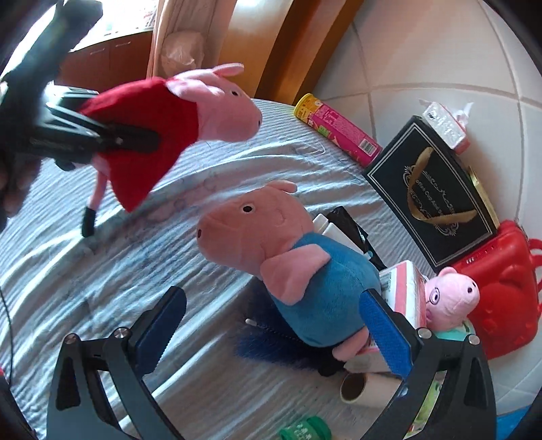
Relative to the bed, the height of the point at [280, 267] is 8.4 centimetres.
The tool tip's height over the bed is 9.8 centimetres.
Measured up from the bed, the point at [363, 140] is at 5.6 centimetres.
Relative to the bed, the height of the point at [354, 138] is 4.8 centimetres.
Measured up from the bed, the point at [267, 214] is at 8.5 centimetres.
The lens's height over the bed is 22.1 centimetres.
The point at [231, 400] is 0.0 centimetres above the bed.
